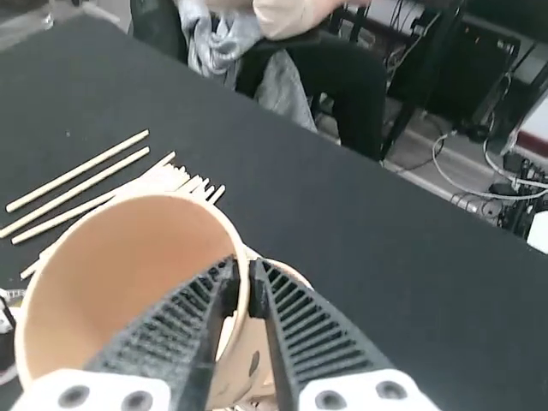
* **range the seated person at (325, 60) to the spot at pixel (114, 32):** 537 mm
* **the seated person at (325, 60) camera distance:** 993 mm
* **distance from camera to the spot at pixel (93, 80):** 560 mm
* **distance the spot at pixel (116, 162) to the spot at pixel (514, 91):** 1478 mm
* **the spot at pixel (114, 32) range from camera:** 630 mm
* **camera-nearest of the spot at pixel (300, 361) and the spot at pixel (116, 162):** the spot at pixel (300, 361)
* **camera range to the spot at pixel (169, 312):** 103 mm
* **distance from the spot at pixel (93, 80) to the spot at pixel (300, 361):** 588 mm
